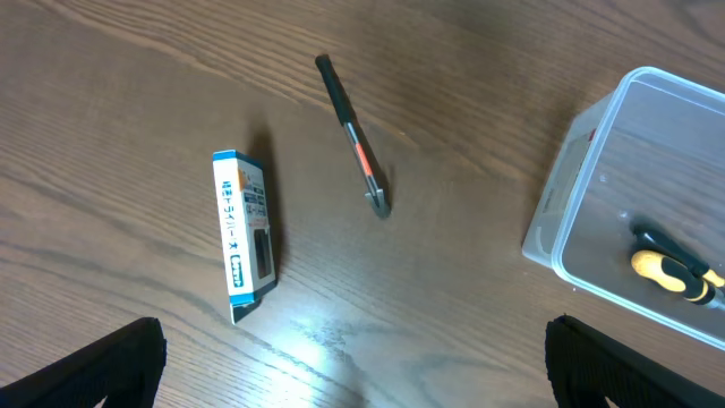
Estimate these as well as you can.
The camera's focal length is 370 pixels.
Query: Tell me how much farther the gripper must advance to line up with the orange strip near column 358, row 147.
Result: 29.6 cm from the fingertips.
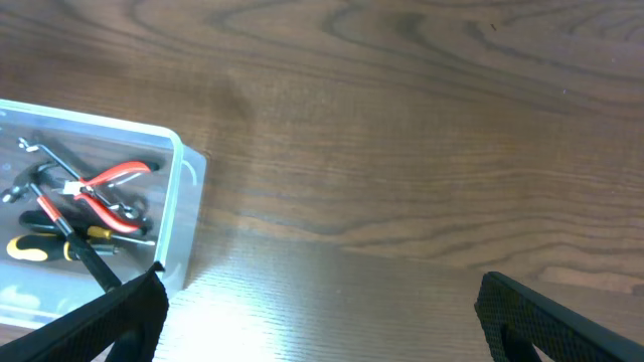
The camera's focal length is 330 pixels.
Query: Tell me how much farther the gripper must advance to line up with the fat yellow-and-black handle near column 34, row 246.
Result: 21.3 cm from the fingertips.
